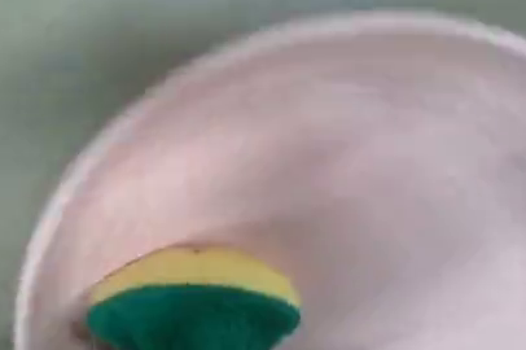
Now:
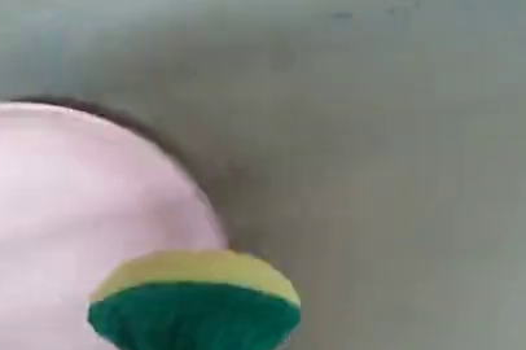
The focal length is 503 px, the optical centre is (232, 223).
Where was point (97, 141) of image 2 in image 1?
[454, 92]
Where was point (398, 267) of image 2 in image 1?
out of view
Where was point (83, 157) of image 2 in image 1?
[420, 128]
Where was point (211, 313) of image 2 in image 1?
moved
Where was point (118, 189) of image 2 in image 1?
[481, 178]
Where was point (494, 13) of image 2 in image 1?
out of view
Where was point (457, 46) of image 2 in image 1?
out of view
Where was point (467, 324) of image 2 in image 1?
out of view
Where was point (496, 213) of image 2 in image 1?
out of view
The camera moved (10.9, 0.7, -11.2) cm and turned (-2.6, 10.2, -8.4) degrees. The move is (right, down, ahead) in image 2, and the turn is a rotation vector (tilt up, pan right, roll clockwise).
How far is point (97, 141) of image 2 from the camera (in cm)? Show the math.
In image 1: (454, 92)
Lens distortion: small
Corrected for the turn = (454, 92) rotated by (2.6, -10.2, 8.4) degrees = (373, 102)
Disparity in x = 373 - 97 = 276 px
Pixels from centre = 373 - 232 = 141 px
Depth = (focal length * move right - pixels from centre * move ahead) / disparity = (503 * 10.9 - 141 * (-11.2)) / 276 = (5482.7 - (-1579.2)) / 276 = 7061.9 / 276 = 25.6 cm
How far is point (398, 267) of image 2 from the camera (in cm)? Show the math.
In image 1: out of view, so can't triangulate
Depth ≈ 31.6 cm
